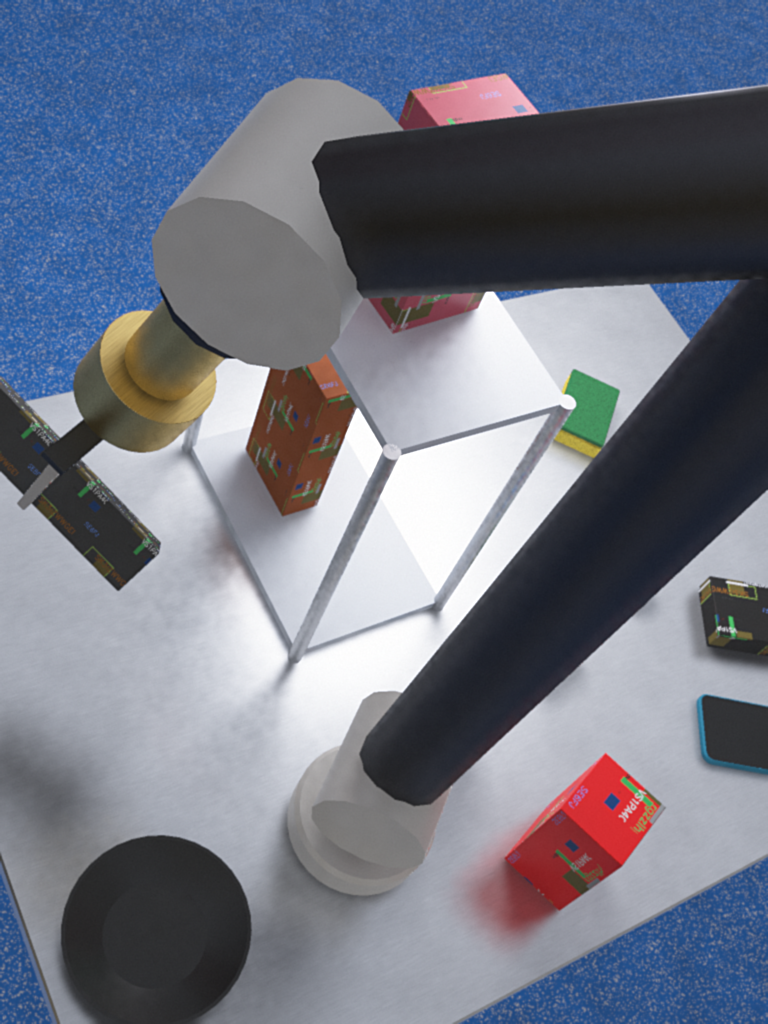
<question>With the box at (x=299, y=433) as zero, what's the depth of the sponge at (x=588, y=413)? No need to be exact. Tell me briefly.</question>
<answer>Relative to the camera, the sponge at (x=588, y=413) is deeper than the box at (x=299, y=433) by 25cm.</answer>
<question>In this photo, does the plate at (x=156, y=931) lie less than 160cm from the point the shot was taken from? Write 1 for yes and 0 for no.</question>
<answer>1</answer>
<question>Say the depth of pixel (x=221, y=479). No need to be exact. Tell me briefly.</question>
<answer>From the lens, pixel (x=221, y=479) is about 116cm away.</answer>
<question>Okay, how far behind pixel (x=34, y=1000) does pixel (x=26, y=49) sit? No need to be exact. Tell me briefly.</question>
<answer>The camera's distance to pixel (x=26, y=49) is greater than its distance to pixel (x=34, y=1000) by 96cm.</answer>
